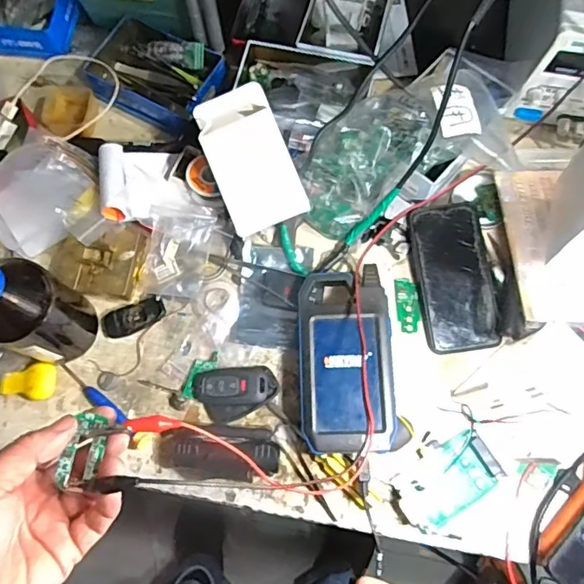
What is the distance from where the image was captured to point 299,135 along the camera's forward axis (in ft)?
1.915

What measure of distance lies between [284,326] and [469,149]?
27.0 cm

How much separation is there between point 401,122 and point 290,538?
3.205 ft

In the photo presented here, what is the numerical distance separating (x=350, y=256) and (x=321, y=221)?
2.03 inches

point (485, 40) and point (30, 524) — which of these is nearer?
point (30, 524)

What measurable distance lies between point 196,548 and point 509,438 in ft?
2.853

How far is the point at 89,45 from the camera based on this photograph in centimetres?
68.9

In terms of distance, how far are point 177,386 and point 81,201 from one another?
223mm

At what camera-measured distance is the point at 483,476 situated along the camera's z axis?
512 millimetres

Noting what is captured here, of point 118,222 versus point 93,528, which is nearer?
point 93,528

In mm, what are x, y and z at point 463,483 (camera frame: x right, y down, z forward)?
(168, 187, 512)

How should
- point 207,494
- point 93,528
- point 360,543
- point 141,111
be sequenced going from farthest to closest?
1. point 360,543
2. point 141,111
3. point 207,494
4. point 93,528

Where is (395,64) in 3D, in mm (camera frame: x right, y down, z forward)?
(128, -282, 650)

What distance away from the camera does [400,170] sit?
1.806 feet

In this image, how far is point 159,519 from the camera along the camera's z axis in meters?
1.192

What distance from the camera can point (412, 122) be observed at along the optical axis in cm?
53.6

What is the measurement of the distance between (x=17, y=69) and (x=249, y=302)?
1.421ft

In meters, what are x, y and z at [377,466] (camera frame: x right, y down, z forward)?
(0.086, 0.177, 0.531)

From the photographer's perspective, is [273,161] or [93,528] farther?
[273,161]

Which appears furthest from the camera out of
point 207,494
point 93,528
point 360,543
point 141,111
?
point 360,543

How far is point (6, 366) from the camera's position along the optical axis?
55.7 cm

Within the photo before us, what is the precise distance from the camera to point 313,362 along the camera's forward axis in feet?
1.721

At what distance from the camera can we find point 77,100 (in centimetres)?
65.7
